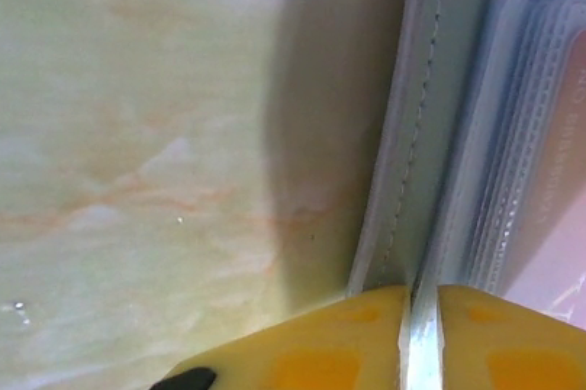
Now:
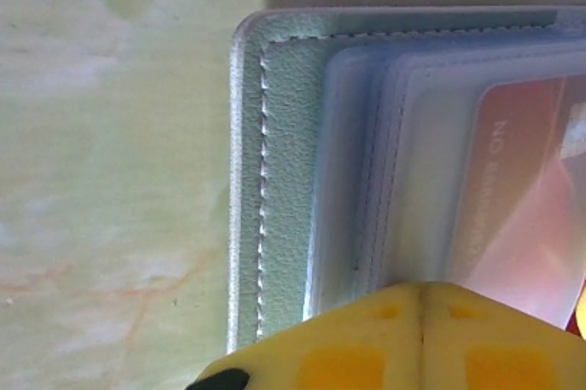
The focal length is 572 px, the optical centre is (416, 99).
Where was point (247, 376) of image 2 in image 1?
on the gripper
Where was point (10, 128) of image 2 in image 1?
[207, 42]
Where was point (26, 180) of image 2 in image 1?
[212, 97]
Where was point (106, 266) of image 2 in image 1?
[263, 193]
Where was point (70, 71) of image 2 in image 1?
out of view
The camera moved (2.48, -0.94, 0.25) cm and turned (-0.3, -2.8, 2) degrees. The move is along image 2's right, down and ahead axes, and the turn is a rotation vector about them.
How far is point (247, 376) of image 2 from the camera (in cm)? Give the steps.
Match in image 1: it moves with the camera, so can't triangulate
Depth ~ 6.3 cm
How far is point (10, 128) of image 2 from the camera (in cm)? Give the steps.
Match in image 1: (207, 42)
Lens distortion: small
With the camera's turn undone = (207, 42) rotated by (0.3, 2.8, -2) degrees = (236, 47)
Disparity in x = 236 - 10 = 226 px
Pixels from centre = 236 - 416 = -180 px
Depth = (focal length * move right - pixels from centre * move ahead) / disparity = (572 * 2.48 - (-180) * 0.25) / 226 = (1418.56 - (-45)) / 226 = 1463.56 / 226 = 6.5 cm
